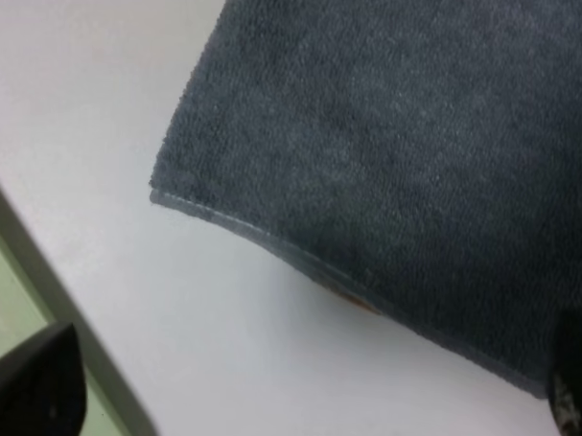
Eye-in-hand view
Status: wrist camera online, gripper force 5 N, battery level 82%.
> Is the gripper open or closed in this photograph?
It is open.
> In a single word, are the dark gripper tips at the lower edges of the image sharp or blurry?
Blurry
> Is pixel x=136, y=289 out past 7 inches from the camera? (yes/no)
yes
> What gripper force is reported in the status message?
The reported gripper force is 5 N.
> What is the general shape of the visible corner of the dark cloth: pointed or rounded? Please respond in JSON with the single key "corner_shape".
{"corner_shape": "pointed"}
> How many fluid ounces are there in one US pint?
There are 16 US fluid ounces in one US pint.
